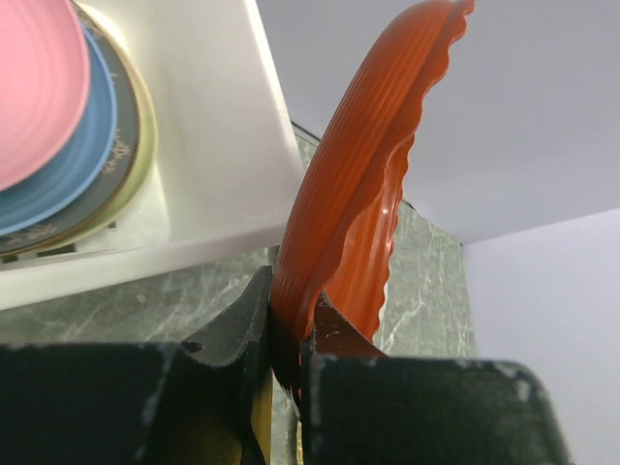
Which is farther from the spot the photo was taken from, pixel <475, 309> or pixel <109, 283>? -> Pixel <475, 309> is the farther one.
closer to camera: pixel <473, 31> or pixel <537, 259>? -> I'd say pixel <473, 31>.
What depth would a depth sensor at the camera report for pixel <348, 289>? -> 6.7 inches, roughly.
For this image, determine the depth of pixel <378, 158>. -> That's 3.4 inches.
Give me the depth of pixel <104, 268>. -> Estimated at 6.0 inches.
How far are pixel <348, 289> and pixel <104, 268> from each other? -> It comes to 4.0 inches.
